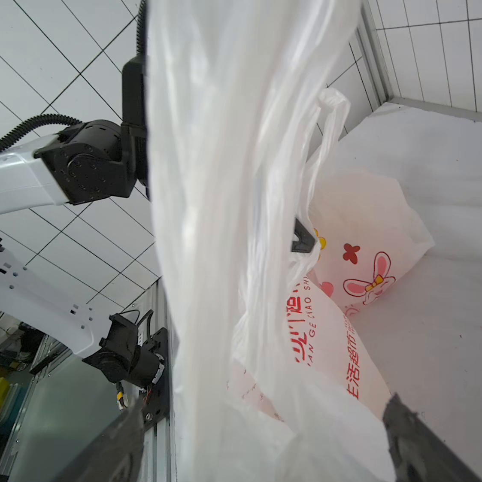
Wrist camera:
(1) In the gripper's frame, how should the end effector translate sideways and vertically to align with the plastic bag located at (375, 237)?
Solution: 14.0cm to the right / 5.3cm down.
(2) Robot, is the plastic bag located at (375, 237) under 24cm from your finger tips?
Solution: No.
